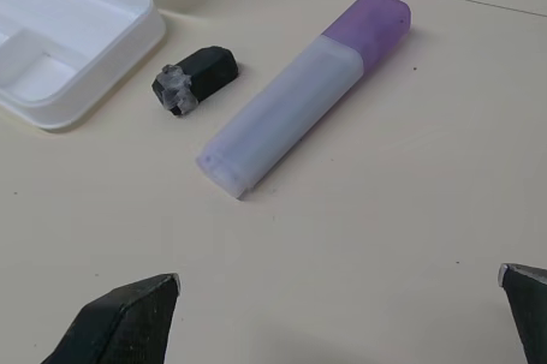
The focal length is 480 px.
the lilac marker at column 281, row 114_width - 2.6 cm.
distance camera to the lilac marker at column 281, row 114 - 18.7 cm.
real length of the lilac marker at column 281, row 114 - 11.2 cm.
